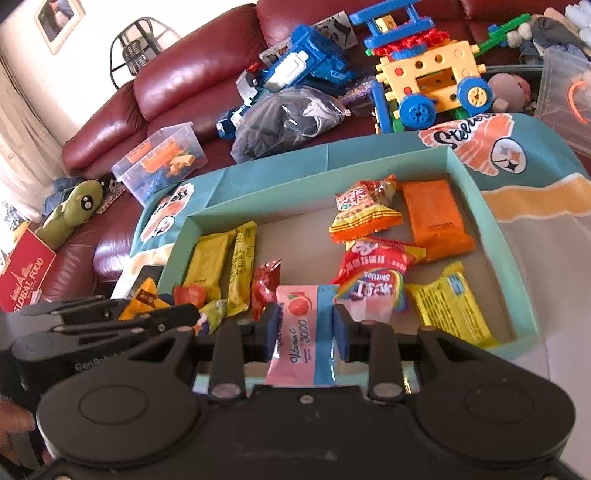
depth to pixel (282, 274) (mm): 329
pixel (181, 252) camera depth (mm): 368
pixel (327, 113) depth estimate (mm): 562
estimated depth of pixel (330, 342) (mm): 125
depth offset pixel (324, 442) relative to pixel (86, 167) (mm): -1257
